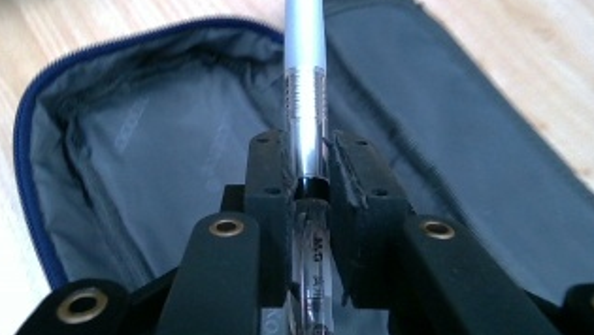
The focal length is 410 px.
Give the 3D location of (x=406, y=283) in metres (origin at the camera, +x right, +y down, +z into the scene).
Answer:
(0.019, 0.020, 0.074)

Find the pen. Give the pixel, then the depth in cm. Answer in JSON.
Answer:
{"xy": [304, 68], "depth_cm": 10.1}

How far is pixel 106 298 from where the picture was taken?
5.9cm

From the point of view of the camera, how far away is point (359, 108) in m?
0.185

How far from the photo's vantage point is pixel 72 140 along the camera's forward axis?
0.169 meters

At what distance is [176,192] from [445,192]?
0.113m

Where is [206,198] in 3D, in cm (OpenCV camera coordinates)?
(-4.0, 1.4, 18.0)

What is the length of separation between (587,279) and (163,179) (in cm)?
18.1

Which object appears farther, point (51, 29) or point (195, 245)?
point (51, 29)

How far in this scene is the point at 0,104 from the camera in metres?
0.185

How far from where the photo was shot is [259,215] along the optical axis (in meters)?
0.076

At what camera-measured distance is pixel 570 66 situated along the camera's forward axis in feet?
0.864

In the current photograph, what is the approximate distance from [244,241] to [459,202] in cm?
12.3

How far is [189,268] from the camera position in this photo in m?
0.062

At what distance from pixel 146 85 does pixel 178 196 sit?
0.059 meters

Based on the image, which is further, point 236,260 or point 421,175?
point 421,175

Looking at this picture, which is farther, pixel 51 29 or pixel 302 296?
pixel 51 29

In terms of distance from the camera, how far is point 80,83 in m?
0.166
